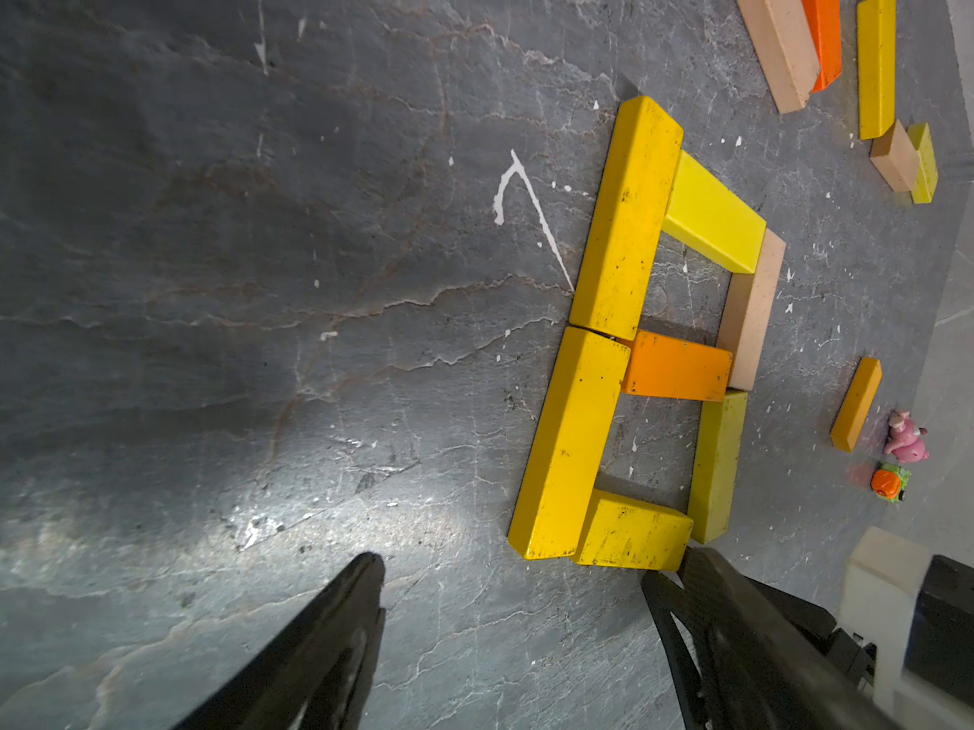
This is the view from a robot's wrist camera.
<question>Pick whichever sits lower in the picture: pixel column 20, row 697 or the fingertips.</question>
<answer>pixel column 20, row 697</answer>
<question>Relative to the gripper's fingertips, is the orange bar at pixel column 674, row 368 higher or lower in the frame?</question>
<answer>higher</answer>
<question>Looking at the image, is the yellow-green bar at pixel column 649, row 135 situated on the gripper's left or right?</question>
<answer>right</answer>
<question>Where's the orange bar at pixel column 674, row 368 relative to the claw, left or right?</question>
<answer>right</answer>
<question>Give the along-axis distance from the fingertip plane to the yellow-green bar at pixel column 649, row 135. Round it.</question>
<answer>12 centimetres</answer>
